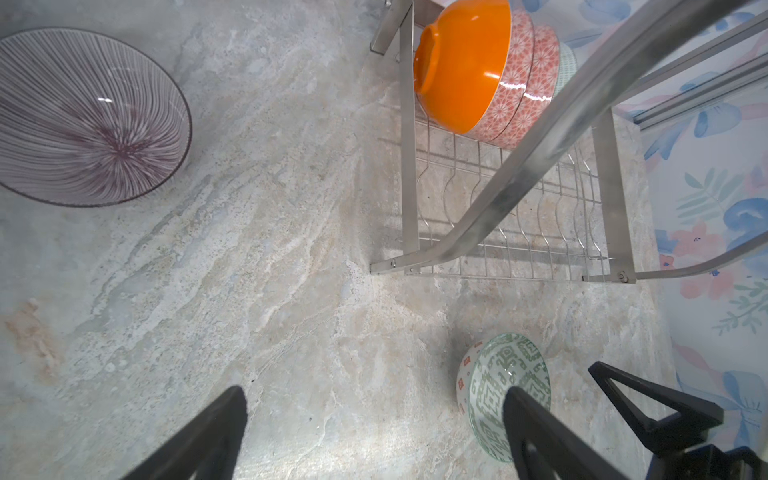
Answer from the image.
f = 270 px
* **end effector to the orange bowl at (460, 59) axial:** 21.9 centimetres
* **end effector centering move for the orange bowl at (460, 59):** right: 7.6 centimetres and up: 11.9 centimetres
